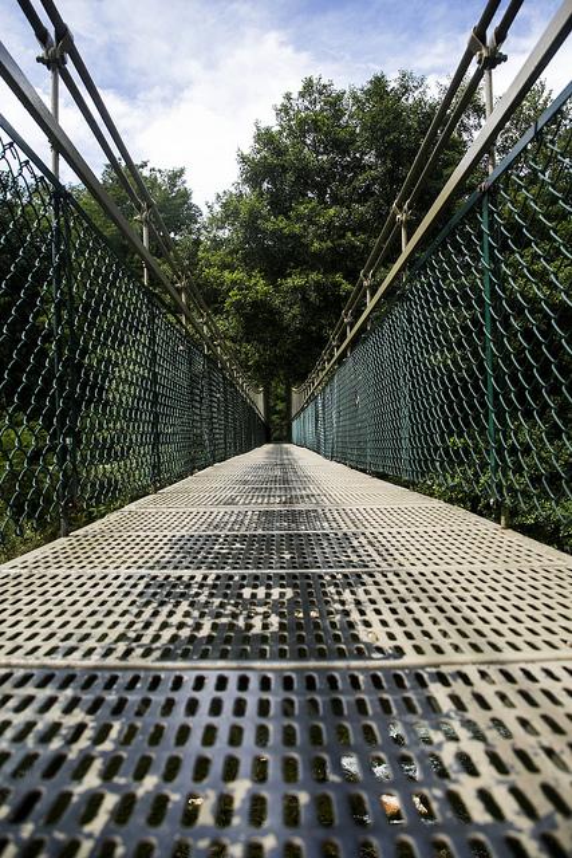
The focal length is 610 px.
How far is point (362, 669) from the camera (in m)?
1.335
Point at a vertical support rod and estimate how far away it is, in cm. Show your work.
Pixel: (56, 313)
Opposite edges: (56, 55), (64, 534)
Apparent span = √((64 - 56)² + (534 - 55)²) = 479 px
Actual span ≈ 145.0 cm
Depth = focal length · actual span / apparent span = 610 · 145.0 / 479 = 184.7 cm
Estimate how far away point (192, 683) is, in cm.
131.9
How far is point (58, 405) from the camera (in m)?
1.854
